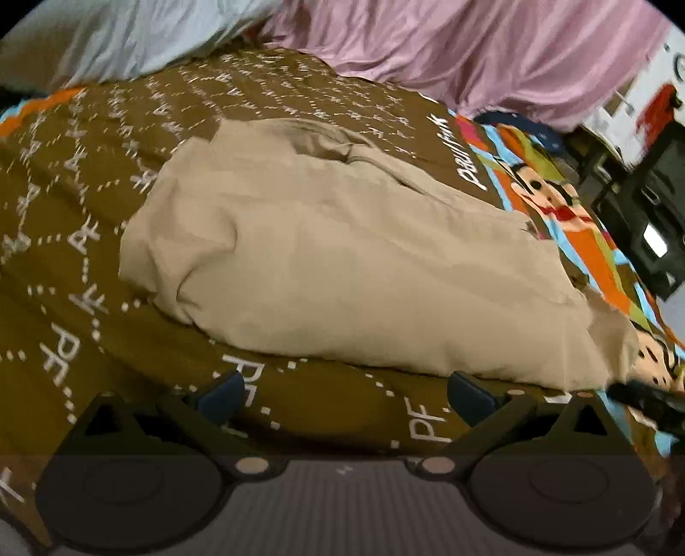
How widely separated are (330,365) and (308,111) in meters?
0.501

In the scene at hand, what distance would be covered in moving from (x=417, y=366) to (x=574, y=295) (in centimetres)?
32.9

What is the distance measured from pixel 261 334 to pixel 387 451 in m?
0.098

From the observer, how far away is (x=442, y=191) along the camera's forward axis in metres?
0.333

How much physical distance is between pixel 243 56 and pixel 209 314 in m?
0.822

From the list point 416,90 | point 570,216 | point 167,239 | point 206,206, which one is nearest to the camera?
point 167,239

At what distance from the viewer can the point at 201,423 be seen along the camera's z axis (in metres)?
0.077

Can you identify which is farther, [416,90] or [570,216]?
[416,90]

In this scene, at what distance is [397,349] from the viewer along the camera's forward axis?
20.4cm

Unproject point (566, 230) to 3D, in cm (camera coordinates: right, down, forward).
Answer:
(56.8, -17.4, 66.6)

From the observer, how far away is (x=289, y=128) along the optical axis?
1.114 ft

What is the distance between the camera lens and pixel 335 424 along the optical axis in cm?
16.3

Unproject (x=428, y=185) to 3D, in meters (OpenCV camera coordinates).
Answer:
(0.091, -0.123, 0.327)

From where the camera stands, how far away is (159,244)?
0.170m

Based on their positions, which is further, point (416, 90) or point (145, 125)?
point (416, 90)

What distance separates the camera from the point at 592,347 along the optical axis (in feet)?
0.989

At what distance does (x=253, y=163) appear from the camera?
280 millimetres

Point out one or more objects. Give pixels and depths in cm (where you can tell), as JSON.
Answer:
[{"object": "tan garment", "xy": [351, 265]}, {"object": "brown patterned bedspread", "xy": [86, 180], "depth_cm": 21.6}]
